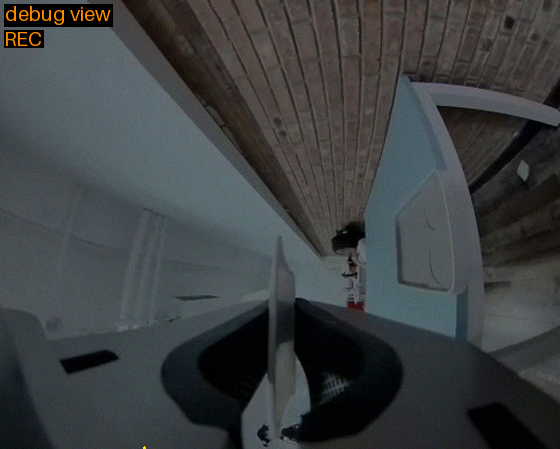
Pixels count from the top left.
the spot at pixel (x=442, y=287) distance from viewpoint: 25.7 cm
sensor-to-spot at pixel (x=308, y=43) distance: 36.9 cm
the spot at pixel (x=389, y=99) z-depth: 48.9 cm
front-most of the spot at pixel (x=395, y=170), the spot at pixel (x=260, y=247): the spot at pixel (x=395, y=170)
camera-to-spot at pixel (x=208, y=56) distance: 42.3 cm
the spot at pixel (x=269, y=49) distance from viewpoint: 39.8 cm
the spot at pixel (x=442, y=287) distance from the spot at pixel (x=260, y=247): 305.2 cm
